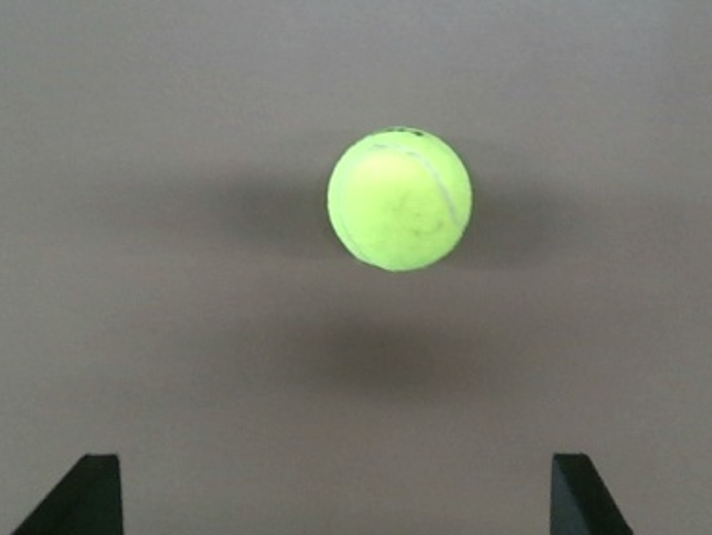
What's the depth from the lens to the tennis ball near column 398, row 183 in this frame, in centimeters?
It's about 31.2 cm away.

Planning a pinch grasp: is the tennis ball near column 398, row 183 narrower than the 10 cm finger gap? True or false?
True.

